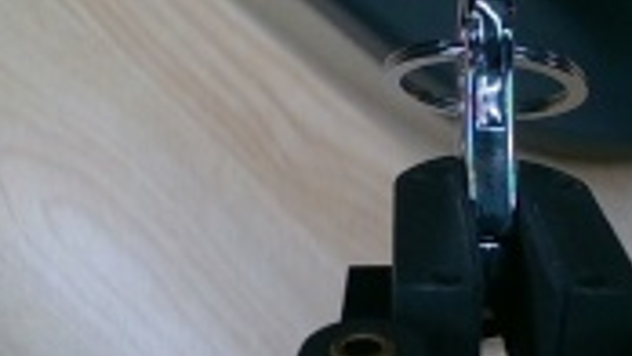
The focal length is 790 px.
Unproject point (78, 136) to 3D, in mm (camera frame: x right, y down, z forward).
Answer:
(-67, -12, 237)

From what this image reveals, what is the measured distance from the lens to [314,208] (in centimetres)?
21.9

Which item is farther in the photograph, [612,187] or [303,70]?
[303,70]

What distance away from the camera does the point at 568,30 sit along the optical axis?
212 mm

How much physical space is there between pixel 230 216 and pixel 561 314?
6.18 inches

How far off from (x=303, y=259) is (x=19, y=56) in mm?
104

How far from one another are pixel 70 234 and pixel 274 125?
0.213 ft

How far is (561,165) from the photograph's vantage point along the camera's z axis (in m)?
0.21

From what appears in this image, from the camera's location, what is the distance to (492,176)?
9.3 cm

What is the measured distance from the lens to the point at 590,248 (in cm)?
8.1

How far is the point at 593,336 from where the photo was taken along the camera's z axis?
0.241ft

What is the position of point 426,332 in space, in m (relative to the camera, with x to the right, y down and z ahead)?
(0.011, 0.015, 0.078)

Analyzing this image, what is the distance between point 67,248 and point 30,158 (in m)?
0.03

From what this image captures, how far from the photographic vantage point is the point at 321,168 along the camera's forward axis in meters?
0.22

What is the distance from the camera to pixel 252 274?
0.22 m

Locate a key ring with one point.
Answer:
[488, 89]

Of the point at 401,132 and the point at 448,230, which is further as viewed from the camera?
the point at 401,132

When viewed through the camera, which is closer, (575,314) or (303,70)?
(575,314)
